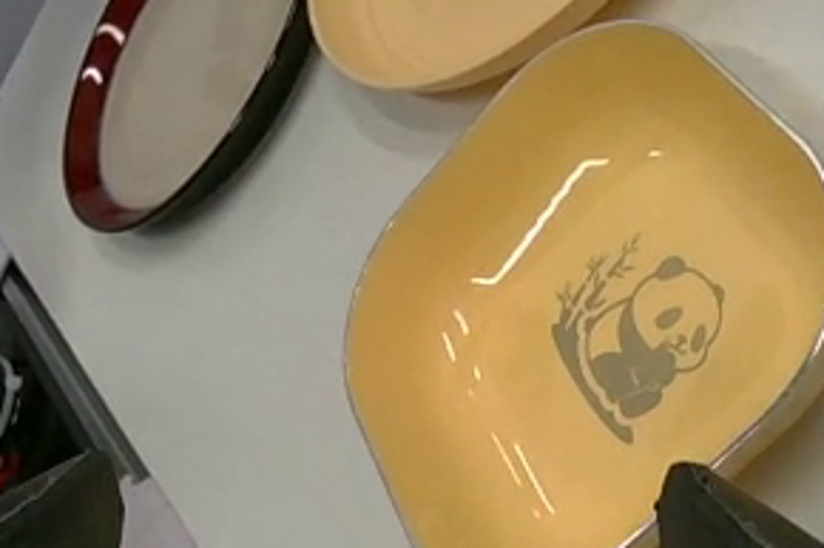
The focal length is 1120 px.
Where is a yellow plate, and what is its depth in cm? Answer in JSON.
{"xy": [595, 305], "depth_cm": 32.6}
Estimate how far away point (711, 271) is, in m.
0.299
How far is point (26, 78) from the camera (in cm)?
74.0
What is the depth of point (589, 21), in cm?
36.7
